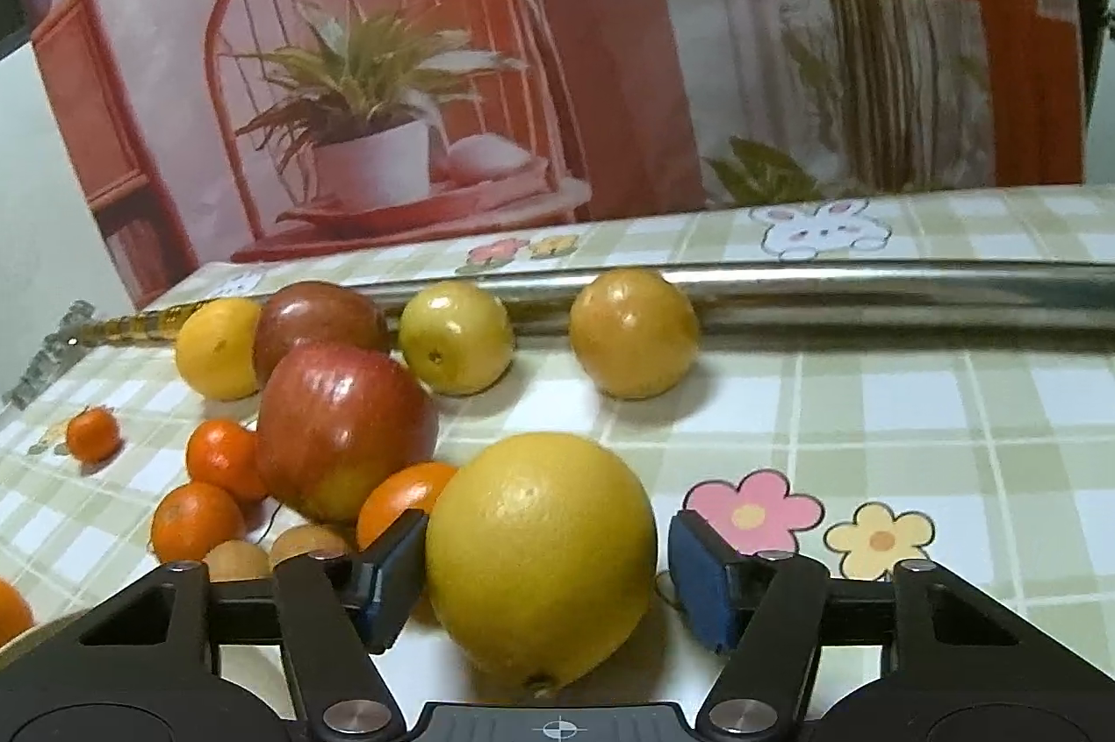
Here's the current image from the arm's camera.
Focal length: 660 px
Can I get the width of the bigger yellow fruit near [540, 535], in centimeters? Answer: roughly 4.9 centimeters
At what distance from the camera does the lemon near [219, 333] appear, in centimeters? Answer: roughly 30.1 centimeters
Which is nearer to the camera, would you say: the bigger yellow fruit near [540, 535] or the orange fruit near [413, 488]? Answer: the bigger yellow fruit
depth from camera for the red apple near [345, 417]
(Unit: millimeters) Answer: roughly 192 millimeters
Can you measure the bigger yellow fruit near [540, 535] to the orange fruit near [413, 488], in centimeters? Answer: roughly 7.3 centimeters
